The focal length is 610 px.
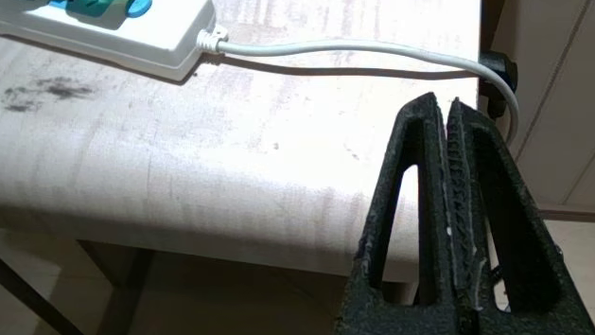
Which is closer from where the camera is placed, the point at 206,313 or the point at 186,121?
the point at 186,121

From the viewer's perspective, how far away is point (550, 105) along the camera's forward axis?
86.6cm

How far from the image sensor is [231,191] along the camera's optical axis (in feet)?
1.168

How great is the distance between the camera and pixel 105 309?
3.854 feet

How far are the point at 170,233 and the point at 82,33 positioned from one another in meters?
0.133

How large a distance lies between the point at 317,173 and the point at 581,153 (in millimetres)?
761

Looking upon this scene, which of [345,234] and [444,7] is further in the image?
[444,7]

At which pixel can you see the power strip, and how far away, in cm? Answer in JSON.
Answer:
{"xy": [67, 12], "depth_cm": 38.8}

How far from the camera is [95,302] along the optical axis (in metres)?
1.182

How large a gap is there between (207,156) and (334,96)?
0.085 m

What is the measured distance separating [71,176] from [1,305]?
93.7cm

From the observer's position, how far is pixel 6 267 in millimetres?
844

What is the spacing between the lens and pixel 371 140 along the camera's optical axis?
367mm

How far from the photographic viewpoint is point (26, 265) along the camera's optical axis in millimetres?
1229

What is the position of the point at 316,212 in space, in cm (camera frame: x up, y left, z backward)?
(-2.5, -1.1, -34.6)

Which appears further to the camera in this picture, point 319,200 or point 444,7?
point 444,7

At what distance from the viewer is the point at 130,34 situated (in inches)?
14.85

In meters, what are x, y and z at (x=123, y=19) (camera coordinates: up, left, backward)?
(0.088, 0.102, -0.382)
